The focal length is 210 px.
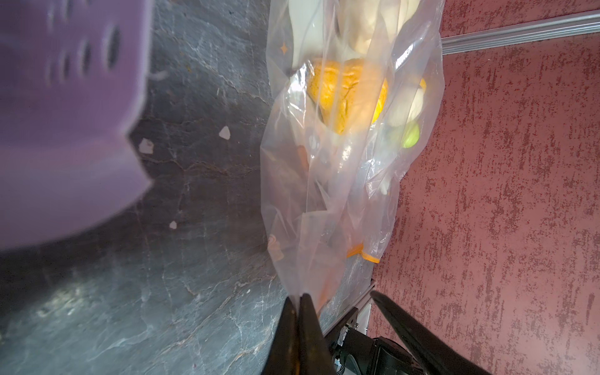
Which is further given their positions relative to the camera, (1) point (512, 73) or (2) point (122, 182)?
(1) point (512, 73)

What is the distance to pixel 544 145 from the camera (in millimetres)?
529

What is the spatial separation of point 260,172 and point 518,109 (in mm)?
756

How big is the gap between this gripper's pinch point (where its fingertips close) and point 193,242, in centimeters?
8.0

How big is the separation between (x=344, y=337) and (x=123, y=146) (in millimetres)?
437

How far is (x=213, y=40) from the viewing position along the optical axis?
0.13 metres

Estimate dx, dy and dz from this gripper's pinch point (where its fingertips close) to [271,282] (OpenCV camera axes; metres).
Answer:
(-0.027, 0.041, 0.118)

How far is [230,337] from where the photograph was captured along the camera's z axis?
0.18m

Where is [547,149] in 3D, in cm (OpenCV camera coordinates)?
(62.3, -8.6, 52.5)

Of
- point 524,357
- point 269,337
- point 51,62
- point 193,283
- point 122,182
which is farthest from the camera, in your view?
point 524,357

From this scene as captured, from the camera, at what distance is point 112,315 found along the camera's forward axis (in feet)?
0.34

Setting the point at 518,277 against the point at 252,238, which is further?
the point at 518,277

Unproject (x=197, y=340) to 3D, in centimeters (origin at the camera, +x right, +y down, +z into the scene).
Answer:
(-7.1, 10.2, 15.0)

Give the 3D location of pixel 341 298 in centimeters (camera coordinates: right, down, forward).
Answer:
(8.5, 20.7, 41.4)

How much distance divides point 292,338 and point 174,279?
95 mm

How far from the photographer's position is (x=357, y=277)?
0.49 meters

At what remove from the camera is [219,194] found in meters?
0.15

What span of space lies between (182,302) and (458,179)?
72.7 cm

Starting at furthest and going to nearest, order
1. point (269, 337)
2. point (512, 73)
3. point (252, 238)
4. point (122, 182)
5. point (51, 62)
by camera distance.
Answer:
point (512, 73) > point (269, 337) > point (252, 238) > point (122, 182) > point (51, 62)

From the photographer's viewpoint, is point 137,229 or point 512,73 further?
point 512,73

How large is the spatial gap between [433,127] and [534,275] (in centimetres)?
43.1

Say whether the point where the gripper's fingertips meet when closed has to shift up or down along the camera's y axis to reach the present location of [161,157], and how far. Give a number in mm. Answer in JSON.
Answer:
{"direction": "up", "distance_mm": 65}

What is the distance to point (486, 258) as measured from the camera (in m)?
0.56

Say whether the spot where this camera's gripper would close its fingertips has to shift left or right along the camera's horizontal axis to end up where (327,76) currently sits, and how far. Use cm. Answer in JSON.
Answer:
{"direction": "right", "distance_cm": 2.7}

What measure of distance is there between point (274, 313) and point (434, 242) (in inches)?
22.97

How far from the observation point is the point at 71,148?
85 mm

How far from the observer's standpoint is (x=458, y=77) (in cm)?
64.6
